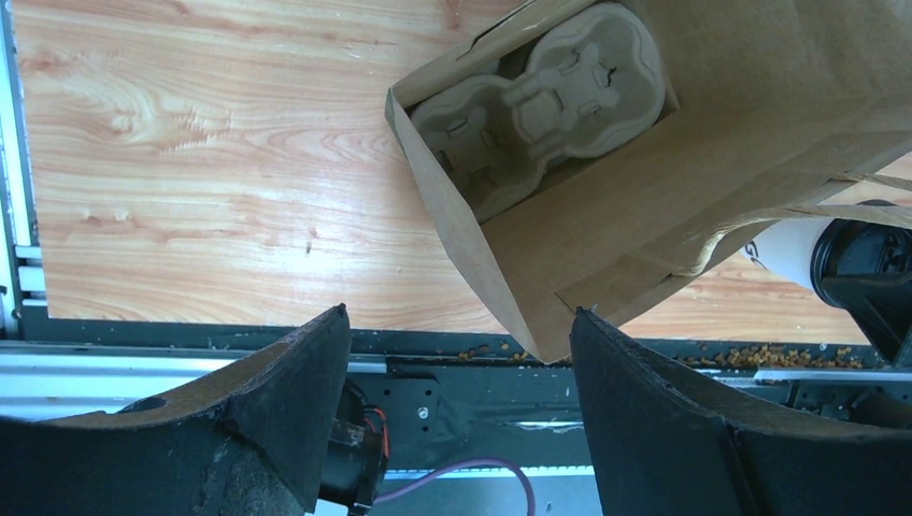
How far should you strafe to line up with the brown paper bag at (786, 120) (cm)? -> 17.6 right
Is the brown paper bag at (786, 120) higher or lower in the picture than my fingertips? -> higher
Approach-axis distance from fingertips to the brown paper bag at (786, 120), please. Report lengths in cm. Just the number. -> 13.7
